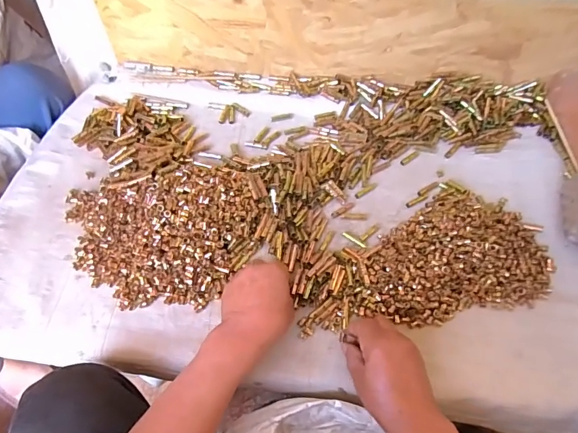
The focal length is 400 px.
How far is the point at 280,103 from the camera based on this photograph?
0.766 metres

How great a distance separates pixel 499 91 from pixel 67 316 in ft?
2.671

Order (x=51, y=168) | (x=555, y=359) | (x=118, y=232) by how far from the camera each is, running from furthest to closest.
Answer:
(x=51, y=168), (x=118, y=232), (x=555, y=359)

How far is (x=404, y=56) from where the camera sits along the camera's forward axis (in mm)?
724

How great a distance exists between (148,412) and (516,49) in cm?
78.1

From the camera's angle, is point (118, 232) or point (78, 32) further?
point (78, 32)

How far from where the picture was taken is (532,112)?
0.732m

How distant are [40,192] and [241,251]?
0.352 meters

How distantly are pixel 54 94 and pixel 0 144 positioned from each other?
0.131 meters

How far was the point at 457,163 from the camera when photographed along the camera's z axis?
0.685m

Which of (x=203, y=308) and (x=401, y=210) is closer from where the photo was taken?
(x=203, y=308)

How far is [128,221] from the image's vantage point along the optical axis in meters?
0.585

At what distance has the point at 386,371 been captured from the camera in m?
0.401

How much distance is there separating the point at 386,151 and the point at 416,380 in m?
0.408

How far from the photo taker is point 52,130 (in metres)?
0.721

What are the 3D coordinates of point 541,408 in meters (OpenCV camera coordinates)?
(0.295, 0.226, 0.454)

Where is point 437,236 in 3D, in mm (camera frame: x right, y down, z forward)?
(211, 29, 565)

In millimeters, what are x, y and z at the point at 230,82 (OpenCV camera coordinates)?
(-114, -261, 788)

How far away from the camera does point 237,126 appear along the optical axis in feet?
2.432

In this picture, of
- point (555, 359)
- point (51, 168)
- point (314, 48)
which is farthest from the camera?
point (314, 48)

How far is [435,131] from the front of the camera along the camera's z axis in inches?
28.15

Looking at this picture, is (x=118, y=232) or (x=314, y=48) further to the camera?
(x=314, y=48)

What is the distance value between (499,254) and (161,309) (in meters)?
0.459
